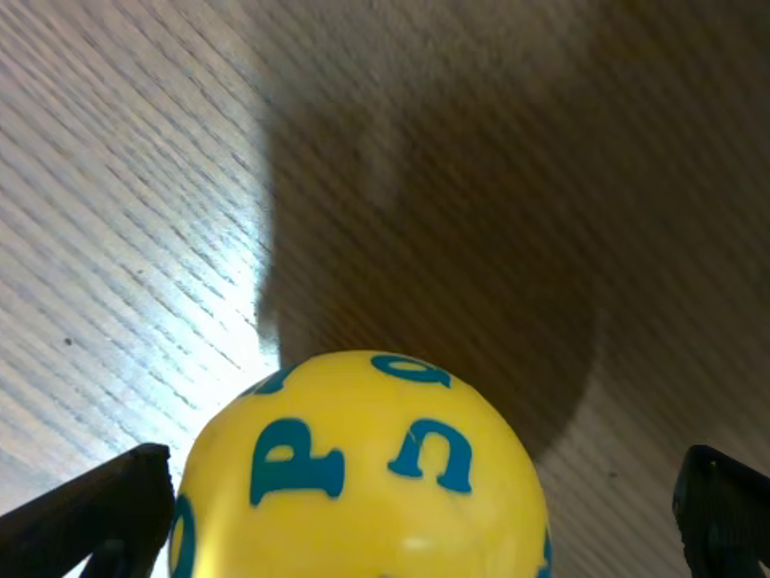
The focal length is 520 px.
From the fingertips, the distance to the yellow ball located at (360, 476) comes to 2.6 cm.
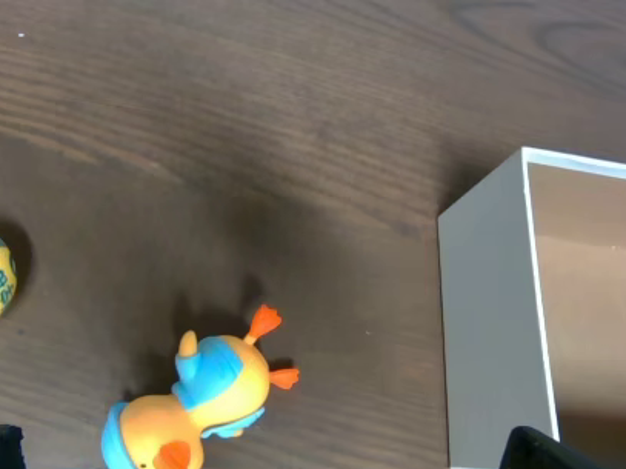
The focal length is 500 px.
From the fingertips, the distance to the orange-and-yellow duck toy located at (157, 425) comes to 17.8 cm.
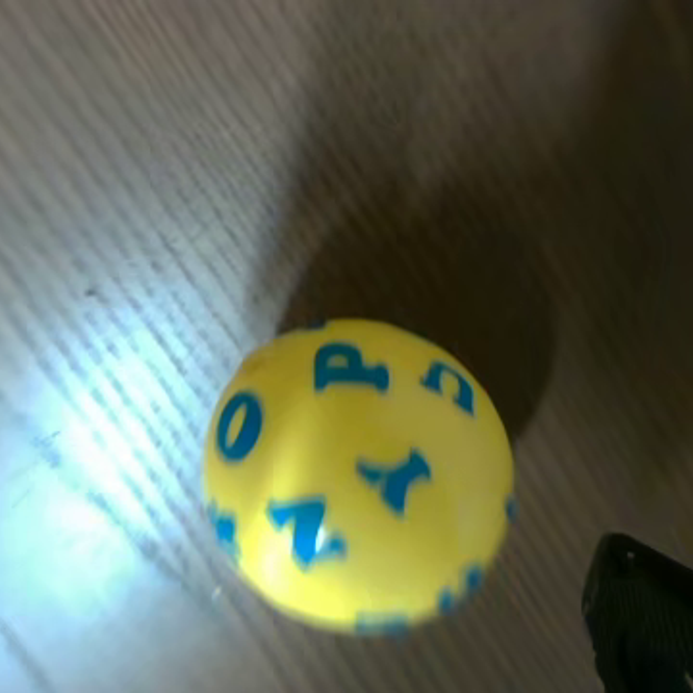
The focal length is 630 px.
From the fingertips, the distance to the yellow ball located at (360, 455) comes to 2.6 cm.
